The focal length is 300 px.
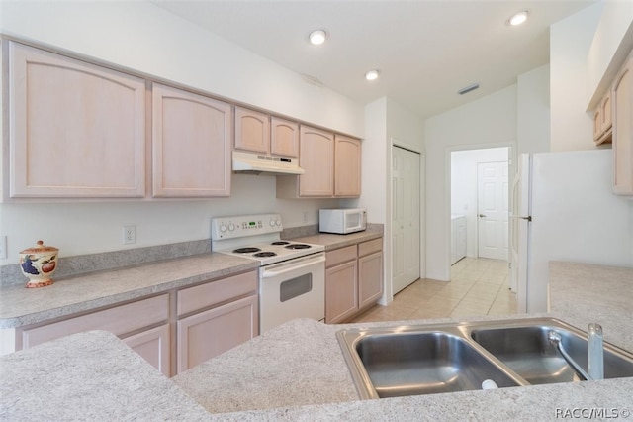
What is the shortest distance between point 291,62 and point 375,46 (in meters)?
0.73

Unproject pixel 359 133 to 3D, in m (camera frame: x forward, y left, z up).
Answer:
(3.55, -0.52, 0.93)

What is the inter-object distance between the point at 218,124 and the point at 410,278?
3490 millimetres

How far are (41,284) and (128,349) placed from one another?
3.86 ft

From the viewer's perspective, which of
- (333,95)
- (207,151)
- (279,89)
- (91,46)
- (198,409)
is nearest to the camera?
(198,409)

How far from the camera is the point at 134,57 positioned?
5.41 ft

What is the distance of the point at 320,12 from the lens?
203 cm

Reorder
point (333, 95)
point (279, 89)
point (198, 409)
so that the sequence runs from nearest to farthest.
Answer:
point (198, 409), point (279, 89), point (333, 95)

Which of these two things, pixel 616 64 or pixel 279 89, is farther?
pixel 279 89

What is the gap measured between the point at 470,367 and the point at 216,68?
2194 millimetres

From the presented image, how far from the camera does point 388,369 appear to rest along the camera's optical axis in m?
0.98

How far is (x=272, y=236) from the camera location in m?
2.89

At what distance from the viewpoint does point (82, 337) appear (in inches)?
29.6

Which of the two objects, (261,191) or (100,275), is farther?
(261,191)

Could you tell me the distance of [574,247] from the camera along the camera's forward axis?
2018 millimetres

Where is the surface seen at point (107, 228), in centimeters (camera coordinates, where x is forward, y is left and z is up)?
(183, 129, -11)

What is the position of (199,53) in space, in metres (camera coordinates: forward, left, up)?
(1.96, 0.77, 1.03)

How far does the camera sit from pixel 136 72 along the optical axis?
1.68 m

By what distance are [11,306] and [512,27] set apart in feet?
12.5

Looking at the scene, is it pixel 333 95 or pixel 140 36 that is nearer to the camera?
pixel 140 36

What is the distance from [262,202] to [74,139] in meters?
1.56

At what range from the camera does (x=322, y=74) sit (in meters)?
2.81

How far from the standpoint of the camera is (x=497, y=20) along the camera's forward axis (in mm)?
2445
